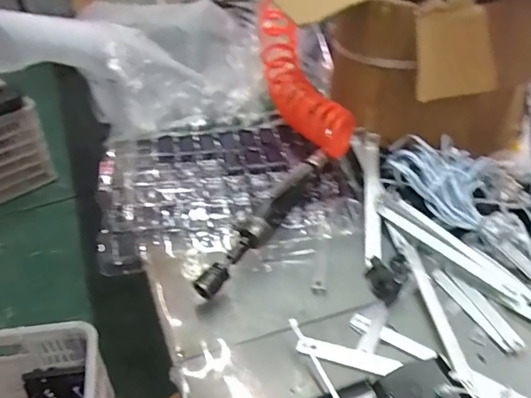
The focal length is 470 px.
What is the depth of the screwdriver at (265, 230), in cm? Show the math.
Opposite edges: (326, 156), (197, 293)
Actual size parallel to the image plane ~ 24.7 cm
Size in the image = sqrt((326 - 197)**2 + (293 - 156)**2) = 188 px
Distance from the camera = focal length * actual size / size in the image = 470 * 24.7 / 188 = 61.8 cm
